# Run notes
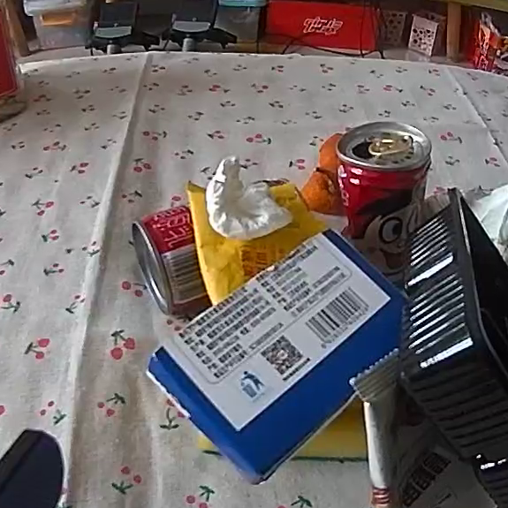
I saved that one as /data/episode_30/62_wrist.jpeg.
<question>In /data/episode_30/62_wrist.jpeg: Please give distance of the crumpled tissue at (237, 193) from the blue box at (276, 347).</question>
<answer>8.1 cm</answer>
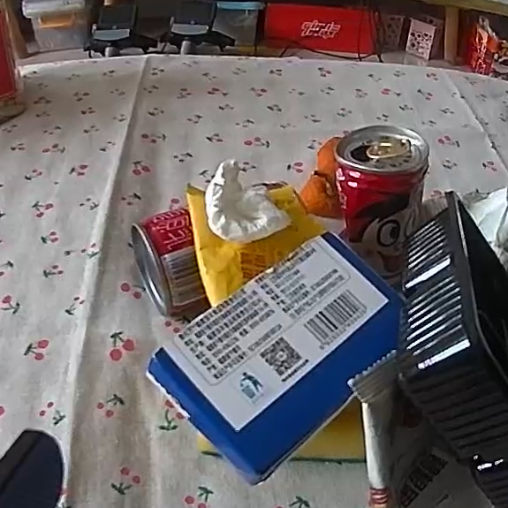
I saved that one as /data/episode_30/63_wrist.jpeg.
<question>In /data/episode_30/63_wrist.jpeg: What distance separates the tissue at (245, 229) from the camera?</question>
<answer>23.1 cm</answer>
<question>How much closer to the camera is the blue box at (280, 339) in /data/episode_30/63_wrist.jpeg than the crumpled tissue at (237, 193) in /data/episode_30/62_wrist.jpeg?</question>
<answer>4.5 cm</answer>
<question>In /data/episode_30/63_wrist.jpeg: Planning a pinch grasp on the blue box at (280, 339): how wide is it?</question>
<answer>5.6 cm</answer>
